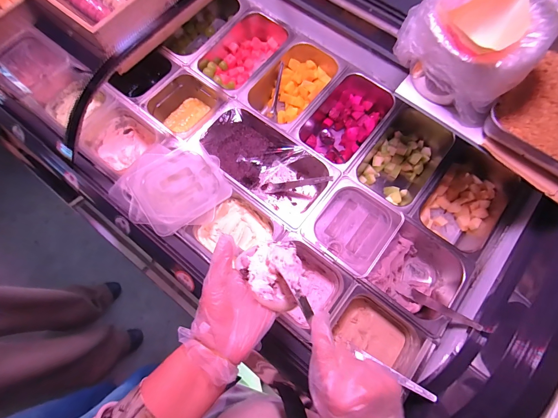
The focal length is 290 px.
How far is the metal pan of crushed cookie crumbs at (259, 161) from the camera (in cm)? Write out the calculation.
Edges: (214, 120), (317, 202)
Actual size ≈ 31.6 cm
Size in pixels = √((317 - 214)² + (202 - 120)²) = 132 px
Depth = focal length × actual size / size in pixels = 290 × 31.6 / 132 = 69.4 cm
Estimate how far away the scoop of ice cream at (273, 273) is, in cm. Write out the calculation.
Edges: (273, 241), (273, 311)
Actual size ≈ 9.5 cm
Size in pixels = 311 - 241 = 70 px
Depth = focal length × actual size / size in pixels = 290 × 9.5 / 70 = 39.4 cm
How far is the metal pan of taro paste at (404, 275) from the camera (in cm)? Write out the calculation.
Edges: (373, 267), (450, 322)
Actual size ≈ 20.1 cm
Size in pixels = √((450 - 373)² + (322 - 267)²) = 95 px
Depth = focal length × actual size / size in pixels = 290 × 20.1 / 95 = 61.4 cm
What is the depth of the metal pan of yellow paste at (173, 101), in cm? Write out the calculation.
Edges: (162, 123), (203, 82)
Actual size ≈ 14.7 cm
Size in pixels = √((203 - 162)² + (123 - 82)²) = 58 px
Depth = focal length × actual size / size in pixels = 290 × 14.7 / 58 = 73.5 cm
